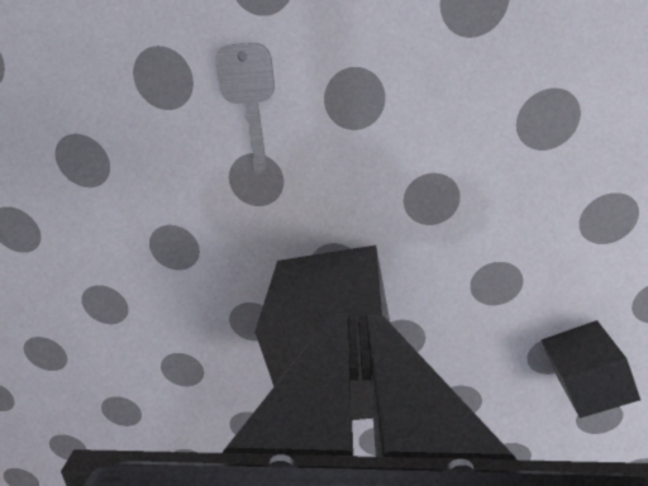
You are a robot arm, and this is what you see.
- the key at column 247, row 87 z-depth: 7.6 inches
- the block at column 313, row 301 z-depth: 7.6 inches
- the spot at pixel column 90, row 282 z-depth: 9.8 inches
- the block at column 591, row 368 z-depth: 8.5 inches
